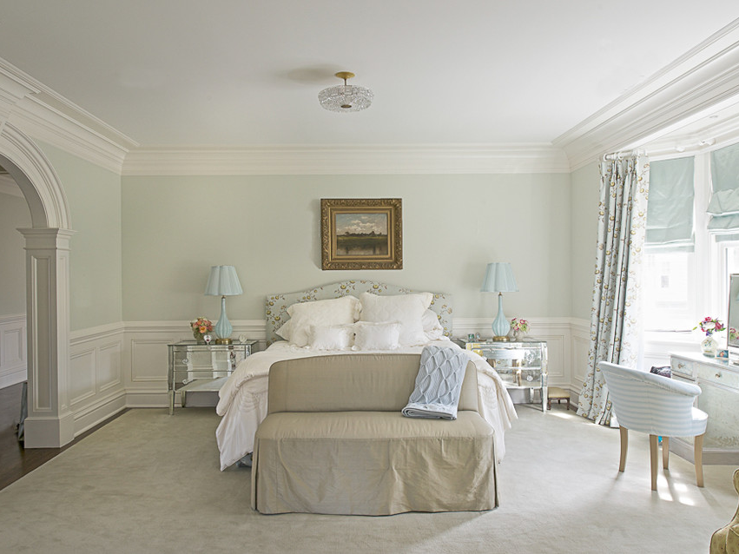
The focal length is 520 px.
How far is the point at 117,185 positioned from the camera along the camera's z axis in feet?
18.5

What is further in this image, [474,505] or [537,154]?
[537,154]

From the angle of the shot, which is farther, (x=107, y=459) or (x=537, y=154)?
(x=537, y=154)

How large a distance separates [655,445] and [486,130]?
3135mm

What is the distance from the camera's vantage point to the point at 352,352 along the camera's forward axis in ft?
15.9

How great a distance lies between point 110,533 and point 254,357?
66.3 inches

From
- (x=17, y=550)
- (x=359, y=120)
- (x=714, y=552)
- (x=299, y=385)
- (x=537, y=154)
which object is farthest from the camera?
(x=537, y=154)

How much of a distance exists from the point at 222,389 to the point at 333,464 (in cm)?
129

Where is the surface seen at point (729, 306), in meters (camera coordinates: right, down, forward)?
(2.85, 0.24, 4.03)

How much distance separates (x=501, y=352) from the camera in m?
5.34

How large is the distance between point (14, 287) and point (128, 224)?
9.33 feet

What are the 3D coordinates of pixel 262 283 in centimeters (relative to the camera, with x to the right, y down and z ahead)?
(-119, 7, 575)

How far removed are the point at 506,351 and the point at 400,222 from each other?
1.79 m

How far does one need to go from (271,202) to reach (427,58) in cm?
293

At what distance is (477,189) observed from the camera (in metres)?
5.79

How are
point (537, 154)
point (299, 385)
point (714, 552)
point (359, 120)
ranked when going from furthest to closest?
point (537, 154), point (359, 120), point (299, 385), point (714, 552)

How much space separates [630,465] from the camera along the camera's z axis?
376 cm

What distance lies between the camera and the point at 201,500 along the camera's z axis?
3.30 metres

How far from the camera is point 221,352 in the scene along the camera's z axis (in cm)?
536

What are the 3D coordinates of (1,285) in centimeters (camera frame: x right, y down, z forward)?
(-495, 11, 702)

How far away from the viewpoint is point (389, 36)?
2977 mm

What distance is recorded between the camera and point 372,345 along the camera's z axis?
4875mm

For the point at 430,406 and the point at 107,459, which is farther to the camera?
the point at 107,459
